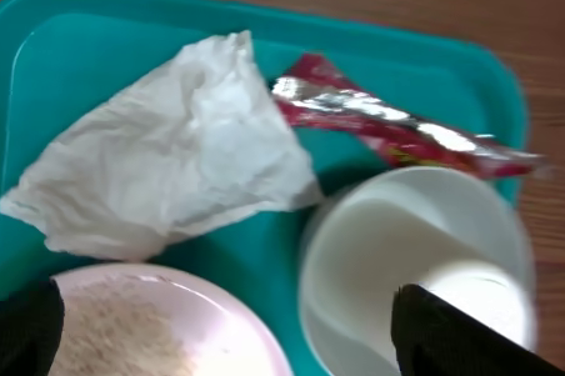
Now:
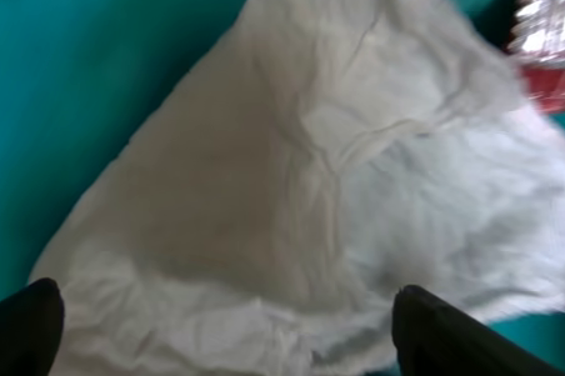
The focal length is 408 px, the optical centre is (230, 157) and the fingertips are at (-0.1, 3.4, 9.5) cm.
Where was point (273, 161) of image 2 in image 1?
[176, 116]
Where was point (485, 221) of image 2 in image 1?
[260, 166]
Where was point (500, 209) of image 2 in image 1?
[267, 161]
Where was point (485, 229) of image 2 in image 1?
[260, 169]
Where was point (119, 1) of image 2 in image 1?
[126, 33]
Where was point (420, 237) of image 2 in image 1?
[233, 169]
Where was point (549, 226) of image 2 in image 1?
[284, 172]
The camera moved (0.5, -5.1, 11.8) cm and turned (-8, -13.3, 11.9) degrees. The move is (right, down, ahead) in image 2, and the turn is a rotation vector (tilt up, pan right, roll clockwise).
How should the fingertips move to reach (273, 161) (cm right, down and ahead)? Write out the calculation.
Same point in image 1: (176, 116)
Lens distortion: small
Without the rotation = (176, 116) rotated by (8, 13.3, -11.9) degrees = (257, 60)
Disparity in y = 60 − 161 = -101 px
Pixels from centre = 60 − 157 = -97 px
Depth = (focal length × move down − pixels from centre × move ahead) ÷ disparity = (408 × (-5.1) − (-97) × 11.8) ÷ (-101) = (-2080.8 − (-1144.6)) ÷ (-101) = -936.2 ÷ (-101) = 9.3 cm
Right of the camera = (x − centre x) × depth ÷ focal length = (273 − 230) × 9.3 ÷ 408 = 1.0 cm
Down from the camera = (y − centre y) × depth ÷ focal length = (161 − 157) × 9.3 ÷ 408 = 0.1 cm
Offset = (right, down, depth) − fingertips = (1.0, 0.1, 9.3) − (-0.1, 3.4, 9.5) = (1.1, -3.3, -0.2) cm
Between the fingers? no
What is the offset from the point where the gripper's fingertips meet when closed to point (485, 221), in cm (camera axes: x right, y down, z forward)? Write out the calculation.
Same point in image 1: (260, 166)
Lens distortion: small
Without the rotation = (260, 166) rotated by (8, 13.3, -11.9) degrees = (354, 91)
Disparity in x = 354 − 485 = -131 px
Pixels from centre = 354 − 230 = 124 px
Depth = (focal length × move right − pixels from centre × move ahead) ÷ disparity = (408 × 0.5 − 124 × 11.8) ÷ (-131) = (204 − 1463.2) ÷ (-131) = -1259.2 ÷ (-131) = 9.6 cm
Right of the camera = (x − centre x) × depth ÷ focal length = (485 − 230) × 9.6 ÷ 408 = 6.0 cm
Down from the camera = (y − centre y) × depth ÷ focal length = (221 − 157) × 9.6 ÷ 408 = 1.5 cm
Offset = (right, down, depth) − fingertips = (6.0, 1.5, 9.6) − (-0.1, 3.4, 9.5) = (6.1, -1.9, 0.1) cm
Between the fingers? no
